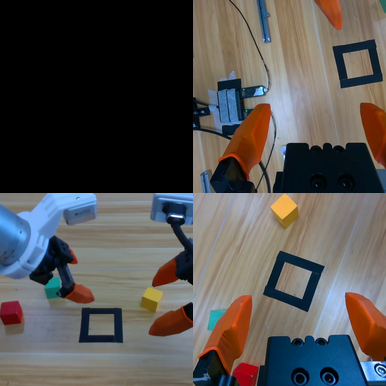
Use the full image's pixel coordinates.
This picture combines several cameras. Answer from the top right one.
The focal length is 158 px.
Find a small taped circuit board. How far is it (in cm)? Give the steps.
Position in the image: (241, 94)
Opposite edges: (240, 93), (267, 89)
Size in pixels = √((267 − 240)² + (93 − 89)²) = 27 px
True size ≈ 6.3 cm
Depth = focal length × true size / size in pixels = 158 × 6.3 / 27 = 36.9 cm
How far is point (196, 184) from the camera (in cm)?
36.0
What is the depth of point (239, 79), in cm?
37.0
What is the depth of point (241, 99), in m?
0.359
